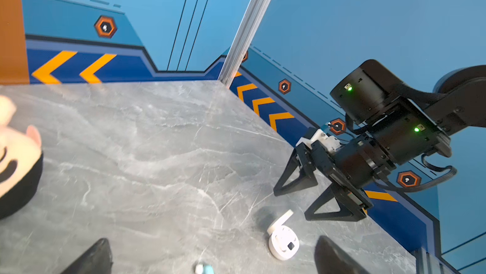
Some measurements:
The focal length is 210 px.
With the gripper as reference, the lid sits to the right.
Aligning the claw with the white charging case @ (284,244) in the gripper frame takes 115 millimeters right and 213 millimeters down.
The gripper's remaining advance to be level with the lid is 188 millimeters.
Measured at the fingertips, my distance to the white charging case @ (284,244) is 288 millimeters.
